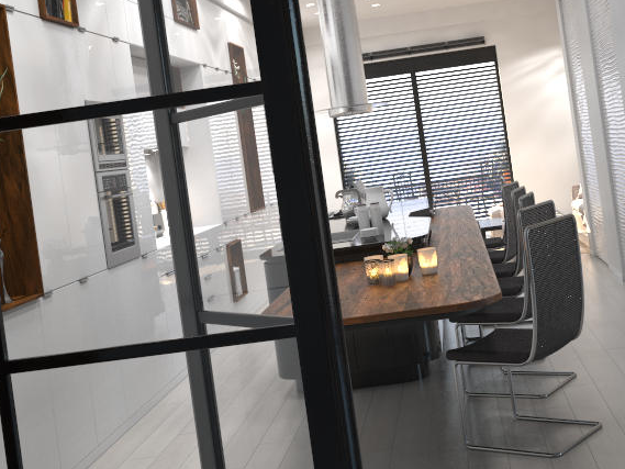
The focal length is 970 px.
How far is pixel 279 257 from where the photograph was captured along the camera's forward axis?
207cm

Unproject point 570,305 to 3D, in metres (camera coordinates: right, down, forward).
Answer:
(1.20, 0.33, 4.48)

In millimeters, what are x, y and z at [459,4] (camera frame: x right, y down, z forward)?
(2160, -3377, 14008)

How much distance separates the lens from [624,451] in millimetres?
4222

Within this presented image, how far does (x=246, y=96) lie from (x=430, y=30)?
12639mm

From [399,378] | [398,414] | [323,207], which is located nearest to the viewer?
[323,207]

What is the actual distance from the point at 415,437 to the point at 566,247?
4.03 ft

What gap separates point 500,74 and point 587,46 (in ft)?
19.2

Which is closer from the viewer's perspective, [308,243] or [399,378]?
[308,243]

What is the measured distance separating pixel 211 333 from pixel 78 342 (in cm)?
29

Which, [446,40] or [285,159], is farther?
[446,40]

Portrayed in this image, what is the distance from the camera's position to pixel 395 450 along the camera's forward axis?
15.6 ft

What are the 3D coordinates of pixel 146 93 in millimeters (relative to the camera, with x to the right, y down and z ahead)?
(-349, -298, 2073)

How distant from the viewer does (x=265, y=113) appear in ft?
6.70

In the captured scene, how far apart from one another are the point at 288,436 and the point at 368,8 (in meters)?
11.7

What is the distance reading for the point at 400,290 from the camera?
14.6ft

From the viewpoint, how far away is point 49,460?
2.18 metres

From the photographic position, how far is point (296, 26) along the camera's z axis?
6.56 feet

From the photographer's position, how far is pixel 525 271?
16.9ft

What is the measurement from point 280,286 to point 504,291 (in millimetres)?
4206

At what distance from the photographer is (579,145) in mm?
9907

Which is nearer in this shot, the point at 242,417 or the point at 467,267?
the point at 242,417

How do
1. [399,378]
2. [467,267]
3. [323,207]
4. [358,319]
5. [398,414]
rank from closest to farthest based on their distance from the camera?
[323,207]
[358,319]
[467,267]
[398,414]
[399,378]
